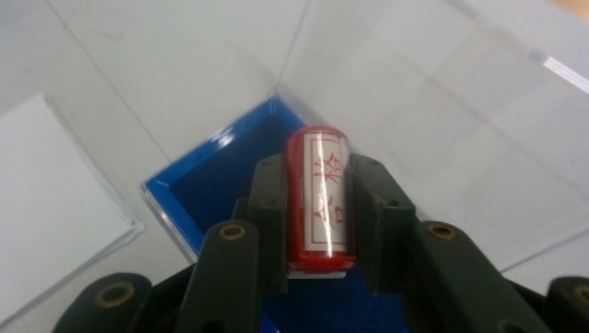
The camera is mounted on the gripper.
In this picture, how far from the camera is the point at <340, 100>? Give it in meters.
Somewhere near 0.198 meters.
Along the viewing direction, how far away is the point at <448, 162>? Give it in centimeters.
18.4 centimeters, roughly.
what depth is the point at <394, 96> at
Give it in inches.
Close to 7.9 inches.
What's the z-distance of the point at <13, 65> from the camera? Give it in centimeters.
Its depth is about 19.7 centimeters.
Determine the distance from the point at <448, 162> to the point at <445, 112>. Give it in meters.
Around 0.035 meters.
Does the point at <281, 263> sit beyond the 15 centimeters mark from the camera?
nope
